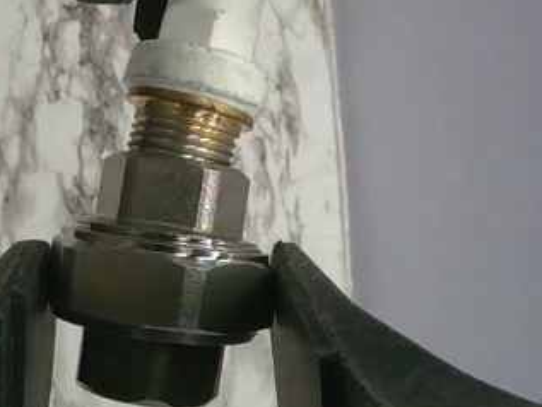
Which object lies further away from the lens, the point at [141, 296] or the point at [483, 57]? The point at [483, 57].
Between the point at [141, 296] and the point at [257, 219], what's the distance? 544 mm.
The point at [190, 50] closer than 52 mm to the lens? Nope.
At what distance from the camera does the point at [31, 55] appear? 490 mm.
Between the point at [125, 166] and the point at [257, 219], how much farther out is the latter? 535 mm.
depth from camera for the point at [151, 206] 126 mm.
